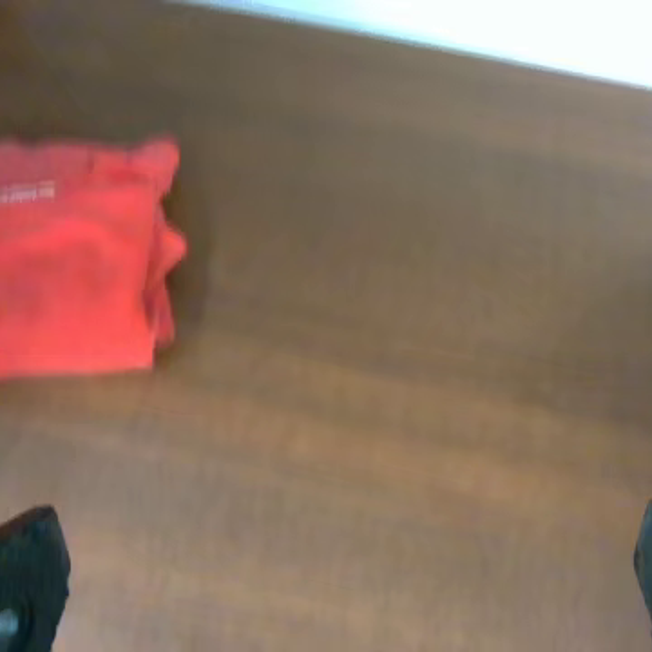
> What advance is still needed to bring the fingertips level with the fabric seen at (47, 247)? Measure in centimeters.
31.8 centimeters
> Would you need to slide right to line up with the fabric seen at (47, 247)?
no
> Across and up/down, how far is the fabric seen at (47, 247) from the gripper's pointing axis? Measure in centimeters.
left by 21.5 centimeters and down by 5.7 centimeters
